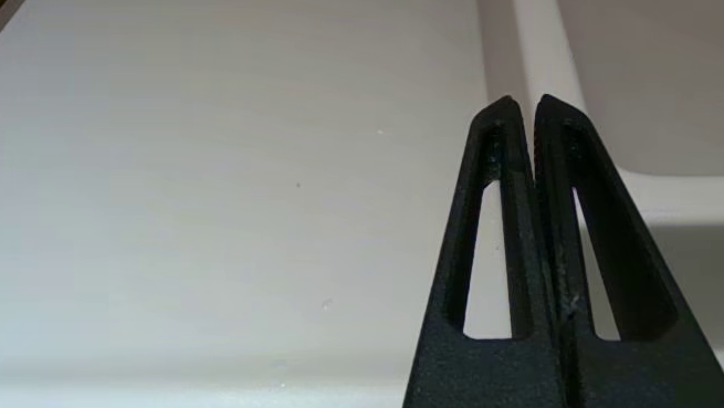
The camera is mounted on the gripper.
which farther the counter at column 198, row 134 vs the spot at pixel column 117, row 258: counter at column 198, row 134
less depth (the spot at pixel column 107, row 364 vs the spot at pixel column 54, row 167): spot at pixel column 107, row 364
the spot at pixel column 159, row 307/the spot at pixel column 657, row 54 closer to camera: spot at pixel column 159, row 307
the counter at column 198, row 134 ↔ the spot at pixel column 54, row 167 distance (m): 0.052
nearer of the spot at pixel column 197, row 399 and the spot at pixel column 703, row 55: spot at pixel column 197, row 399
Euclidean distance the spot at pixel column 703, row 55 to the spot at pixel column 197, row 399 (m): 0.326
